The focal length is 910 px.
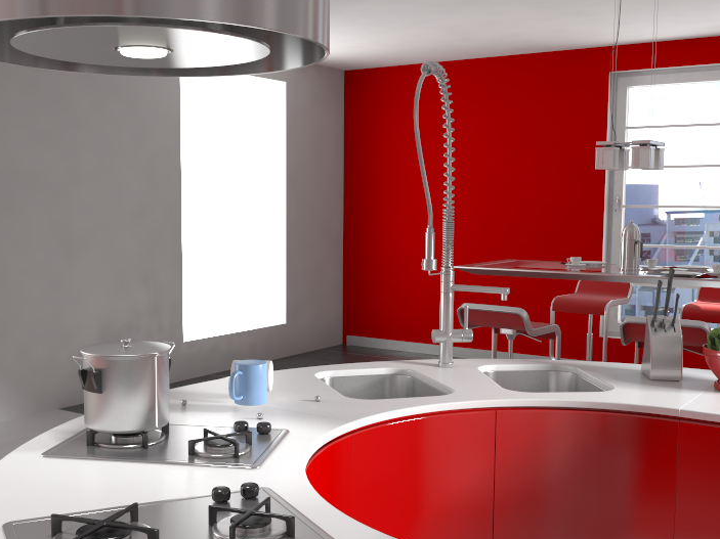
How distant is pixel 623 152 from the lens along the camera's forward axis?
17.6ft

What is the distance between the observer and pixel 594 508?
2398 millimetres

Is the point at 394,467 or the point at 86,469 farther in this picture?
the point at 394,467

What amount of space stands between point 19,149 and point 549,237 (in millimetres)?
4217

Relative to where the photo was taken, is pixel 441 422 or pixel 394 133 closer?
pixel 441 422

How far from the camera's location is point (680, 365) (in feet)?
8.70

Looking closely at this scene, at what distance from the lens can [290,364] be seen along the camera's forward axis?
25.1 ft

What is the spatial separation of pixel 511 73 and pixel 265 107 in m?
2.12

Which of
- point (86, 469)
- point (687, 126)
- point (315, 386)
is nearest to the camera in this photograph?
point (86, 469)

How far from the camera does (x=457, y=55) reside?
772 cm

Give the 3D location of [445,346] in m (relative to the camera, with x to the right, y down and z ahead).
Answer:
(0.26, 0.24, 2.82)

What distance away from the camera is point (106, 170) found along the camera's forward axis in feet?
20.3

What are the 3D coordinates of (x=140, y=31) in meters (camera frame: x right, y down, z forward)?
(-0.34, -0.37, 1.40)

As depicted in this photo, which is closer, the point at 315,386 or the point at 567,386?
the point at 315,386

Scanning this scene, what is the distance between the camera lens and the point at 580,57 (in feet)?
24.2

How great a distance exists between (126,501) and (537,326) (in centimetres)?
350

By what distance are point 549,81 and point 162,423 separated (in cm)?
625

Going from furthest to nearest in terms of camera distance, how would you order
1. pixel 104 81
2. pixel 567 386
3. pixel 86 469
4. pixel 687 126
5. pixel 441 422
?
pixel 687 126 > pixel 104 81 > pixel 567 386 > pixel 441 422 > pixel 86 469

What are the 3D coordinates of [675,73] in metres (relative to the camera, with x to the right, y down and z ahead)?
(2.41, -1.50, 7.10)

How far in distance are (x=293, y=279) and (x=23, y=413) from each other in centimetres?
296

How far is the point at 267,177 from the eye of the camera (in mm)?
8020

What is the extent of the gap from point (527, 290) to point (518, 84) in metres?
1.73

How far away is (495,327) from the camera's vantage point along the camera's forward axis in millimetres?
4813
